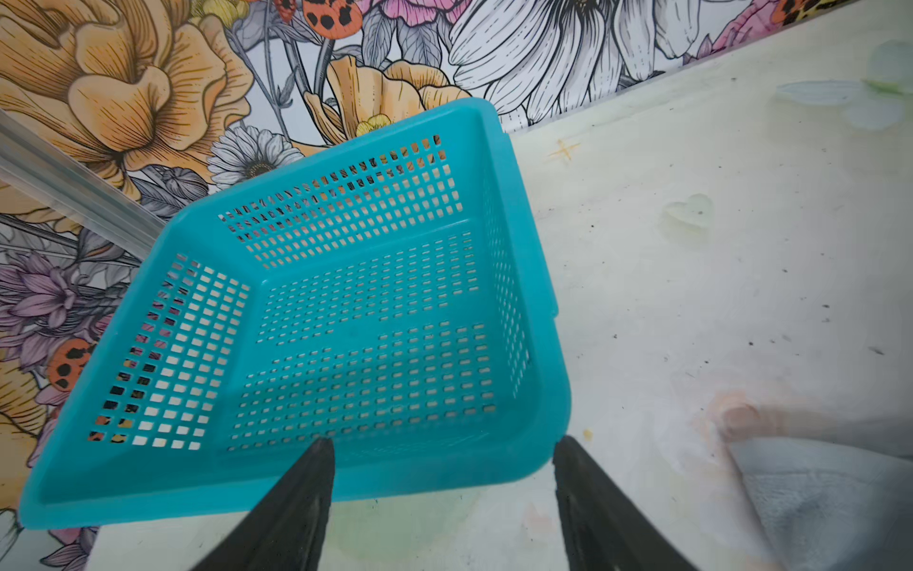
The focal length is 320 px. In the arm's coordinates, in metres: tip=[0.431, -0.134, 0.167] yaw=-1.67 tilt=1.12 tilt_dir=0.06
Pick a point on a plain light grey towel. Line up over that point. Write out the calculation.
Plain light grey towel: at (813, 488)
Where the gripper would land: (479, 478)
Offset right in the image: about 0.155 m
Offset up in the image: about -0.003 m
Image right, in the arm's axes = (cos(yaw), sin(yaw)) = (cos(-1.67), sin(-1.67)) = (-0.099, -0.995)
Image up, in the arm's axes = (-sin(yaw), cos(yaw)) = (0.995, -0.099)
Move = offset right * image right + offset up * image up = 0.155 * (-0.099, -0.995) + (-0.003) * (0.995, -0.099) = (-0.018, -0.154) m
Goal = tip + move = (0.431, -0.134) + (-0.018, -0.154) = (0.413, -0.288) m
Length of the move = sqrt((-0.018)^2 + (-0.154)^2) = 0.155 m
Lined up already (within 0.02 m)? 0.155 >= 0.02, so no
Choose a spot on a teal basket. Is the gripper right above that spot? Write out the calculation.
Teal basket: at (340, 304)
Where the gripper would land: (479, 478)
Offset right in the image: about -0.160 m
Offset up in the image: about 0.165 m
Image right, in the arm's axes = (cos(yaw), sin(yaw)) = (cos(-1.67), sin(-1.67)) = (-0.099, -0.995)
Image up, in the arm's axes = (-sin(yaw), cos(yaw)) = (0.995, -0.099)
Move = offset right * image right + offset up * image up = -0.160 * (-0.099, -0.995) + 0.165 * (0.995, -0.099) = (0.180, 0.143) m
Goal = tip + move = (0.431, -0.134) + (0.180, 0.143) = (0.611, 0.009) m
Length of the move = sqrt(0.180^2 + 0.143^2) = 0.230 m
Lined up (within 0.02 m)? 0.230 >= 0.02, so no
